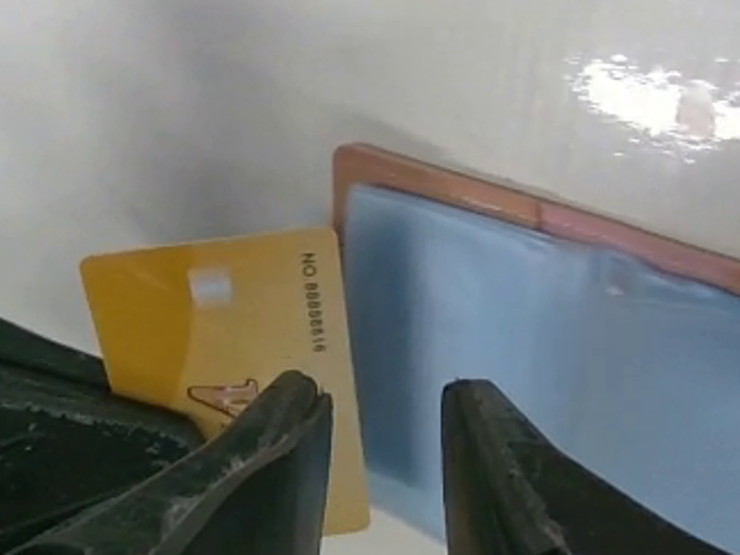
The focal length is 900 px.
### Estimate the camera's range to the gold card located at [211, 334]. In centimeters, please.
19.9

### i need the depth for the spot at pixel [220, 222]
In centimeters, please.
26.7

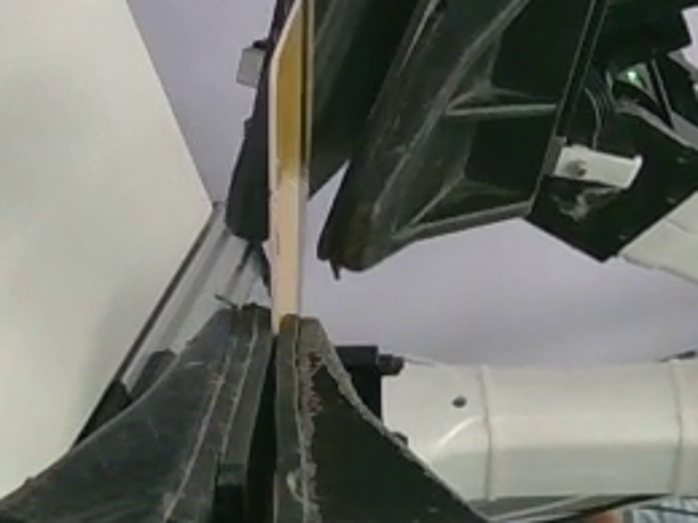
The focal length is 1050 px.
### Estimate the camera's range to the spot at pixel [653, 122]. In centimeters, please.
33.7

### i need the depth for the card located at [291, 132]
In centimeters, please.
14.7

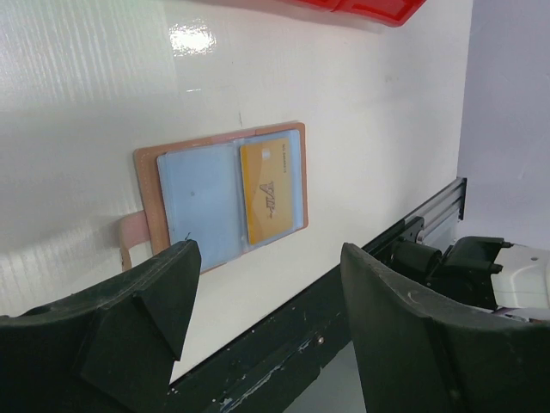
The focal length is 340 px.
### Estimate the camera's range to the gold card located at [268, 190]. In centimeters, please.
29.0

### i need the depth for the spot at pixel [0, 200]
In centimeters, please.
16.9

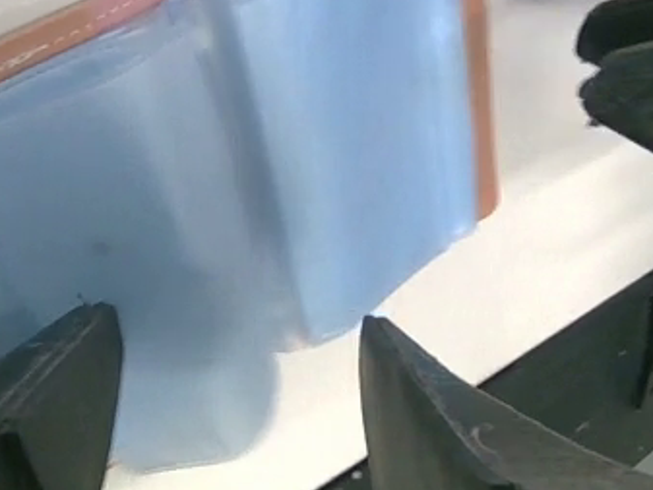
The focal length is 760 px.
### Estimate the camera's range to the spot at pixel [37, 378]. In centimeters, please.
10.1

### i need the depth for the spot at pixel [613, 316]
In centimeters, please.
33.5

